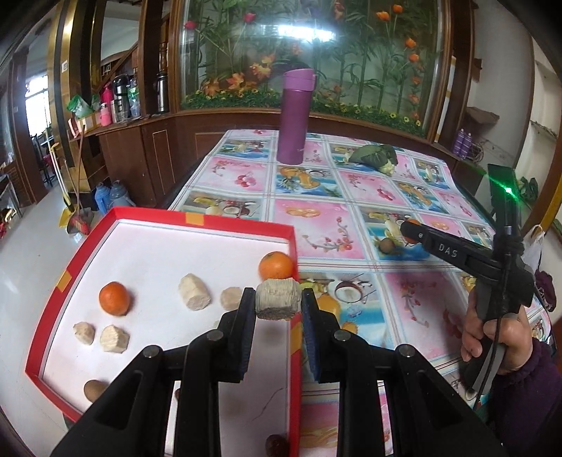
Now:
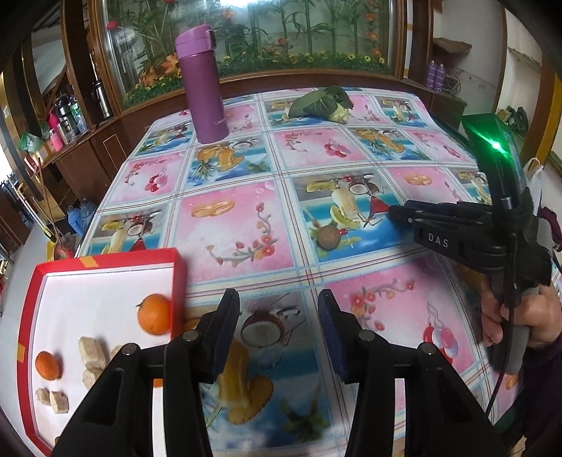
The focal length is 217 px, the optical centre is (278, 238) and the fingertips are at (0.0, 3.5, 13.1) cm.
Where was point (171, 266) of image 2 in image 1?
[282, 240]
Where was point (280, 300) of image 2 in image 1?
[359, 276]
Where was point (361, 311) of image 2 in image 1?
[406, 292]
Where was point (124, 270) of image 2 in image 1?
[229, 235]
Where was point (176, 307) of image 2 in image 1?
[294, 265]
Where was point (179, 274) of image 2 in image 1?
[293, 246]
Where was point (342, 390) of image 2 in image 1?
[399, 335]
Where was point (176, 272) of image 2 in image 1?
[292, 244]
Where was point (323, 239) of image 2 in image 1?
[383, 246]
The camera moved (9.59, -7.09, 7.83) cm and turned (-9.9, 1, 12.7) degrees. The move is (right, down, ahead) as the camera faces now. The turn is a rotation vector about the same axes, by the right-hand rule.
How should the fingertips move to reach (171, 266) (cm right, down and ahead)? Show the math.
In image 1: (282, 240)
Lens distortion: too large to triangulate
Estimated depth ≈ 19.5 cm
Right of the camera ≈ -10.6 cm
Down from the camera ≈ 2.8 cm
From the fingertips = (right, down, depth) - fingertips = (-10.6, 2.8, 19.5) - (0.0, 3.5, 13.1) = (-10.6, -0.7, 6.4) cm
Between the fingers? no
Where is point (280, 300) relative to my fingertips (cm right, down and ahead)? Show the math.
In image 1: (359, 276)
Lens distortion: small
With the camera's turn undone = (359, 276) rotated by (9.9, -1, -12.7) degrees = (356, 220)
Disparity in y = 220 - 300 = -80 px
Pixels from centre = 220 - 238 = -18 px
Depth = (focal length × move down - pixels from centre × move ahead) / disparity = (217 × (-7.09) - (-18) × 7.83) / (-80) = (-1538.53 - (-140.94)) / (-80) = -1397.59 / (-80) = 17.5 cm
Right of the camera ≈ 0.2 cm
Down from the camera ≈ 5.2 cm
From the fingertips = (right, down, depth) - fingertips = (0.2, 5.2, 17.5) - (0.0, 3.5, 13.1) = (0.2, 1.7, 4.4) cm
Between the fingers? no
